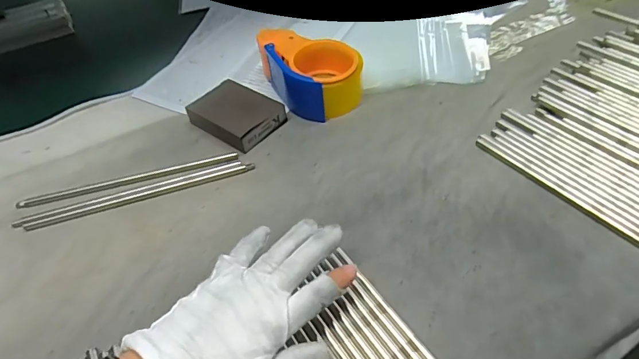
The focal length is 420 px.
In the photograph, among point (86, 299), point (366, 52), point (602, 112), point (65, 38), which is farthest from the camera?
point (65, 38)

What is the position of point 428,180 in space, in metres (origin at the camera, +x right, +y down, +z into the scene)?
(0.105, 0.001, 0.406)

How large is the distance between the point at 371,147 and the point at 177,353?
0.28 metres

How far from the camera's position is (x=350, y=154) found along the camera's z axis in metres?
0.44

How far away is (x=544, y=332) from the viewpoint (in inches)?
11.73

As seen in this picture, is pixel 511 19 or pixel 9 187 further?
pixel 511 19

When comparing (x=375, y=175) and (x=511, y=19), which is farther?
(x=511, y=19)

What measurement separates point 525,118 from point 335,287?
296 millimetres

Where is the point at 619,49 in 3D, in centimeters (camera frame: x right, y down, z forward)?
(34.3, -14.9, 48.0)

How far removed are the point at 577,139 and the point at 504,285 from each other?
0.19 m

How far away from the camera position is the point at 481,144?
434 mm

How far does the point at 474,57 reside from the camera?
542 millimetres

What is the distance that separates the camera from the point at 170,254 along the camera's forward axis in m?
0.37

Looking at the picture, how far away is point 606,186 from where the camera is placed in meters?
0.38

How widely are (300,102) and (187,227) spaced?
7.54 inches

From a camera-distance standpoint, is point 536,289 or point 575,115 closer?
point 536,289

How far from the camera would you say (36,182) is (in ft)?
1.51

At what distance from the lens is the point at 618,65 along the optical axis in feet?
1.53

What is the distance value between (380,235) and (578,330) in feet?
0.52

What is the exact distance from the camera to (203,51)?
0.62 meters

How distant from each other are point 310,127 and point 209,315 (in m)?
0.27

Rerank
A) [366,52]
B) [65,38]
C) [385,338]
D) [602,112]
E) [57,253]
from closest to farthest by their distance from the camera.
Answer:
[385,338] → [57,253] → [602,112] → [366,52] → [65,38]

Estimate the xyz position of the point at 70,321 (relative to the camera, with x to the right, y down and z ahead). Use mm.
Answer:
(-197, 113, 332)
